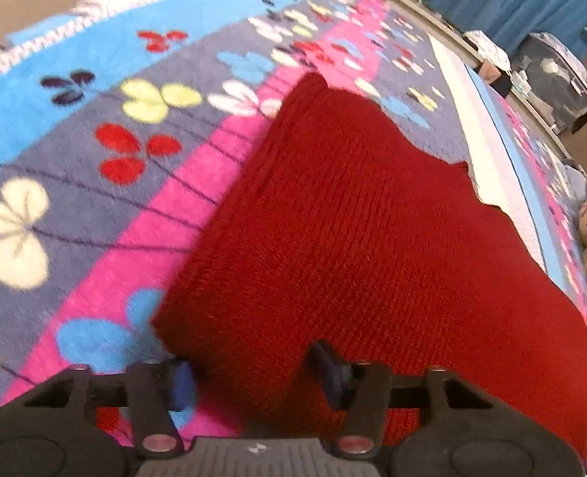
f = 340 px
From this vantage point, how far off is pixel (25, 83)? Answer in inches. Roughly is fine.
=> Its depth is about 7 in.
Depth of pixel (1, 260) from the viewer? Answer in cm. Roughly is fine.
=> 13 cm from the camera.
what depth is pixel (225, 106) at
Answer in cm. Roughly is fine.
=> 27 cm from the camera.
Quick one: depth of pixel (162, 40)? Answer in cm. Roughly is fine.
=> Somewhere near 29 cm.
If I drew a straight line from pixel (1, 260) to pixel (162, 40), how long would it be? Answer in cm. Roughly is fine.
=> 28 cm or so.
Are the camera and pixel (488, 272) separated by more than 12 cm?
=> Yes.
